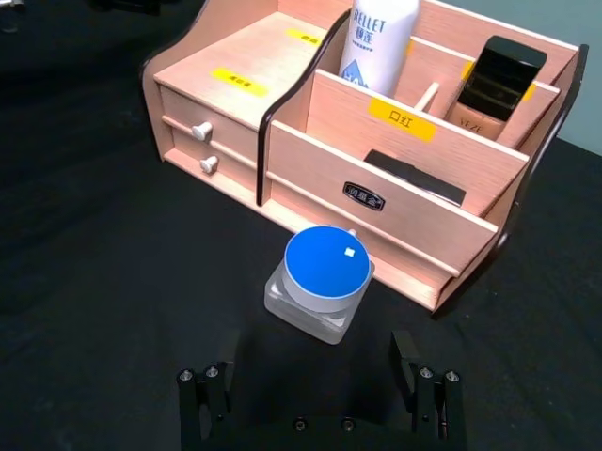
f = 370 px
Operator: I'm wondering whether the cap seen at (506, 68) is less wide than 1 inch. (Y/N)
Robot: N.
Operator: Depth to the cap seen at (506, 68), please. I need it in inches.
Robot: 9.2
